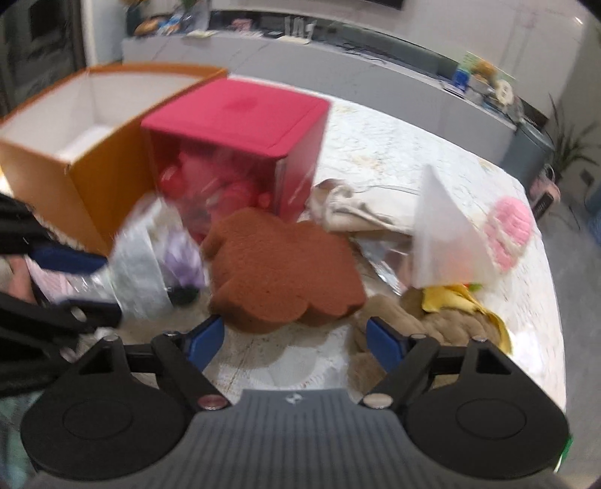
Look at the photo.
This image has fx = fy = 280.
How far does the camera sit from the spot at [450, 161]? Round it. I'd estimate 44 cm.
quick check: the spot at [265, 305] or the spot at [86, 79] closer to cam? The nearer one is the spot at [265, 305].
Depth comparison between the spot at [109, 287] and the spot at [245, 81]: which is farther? The spot at [245, 81] is further away.
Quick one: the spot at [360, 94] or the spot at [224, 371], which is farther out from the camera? The spot at [360, 94], it's more distant.
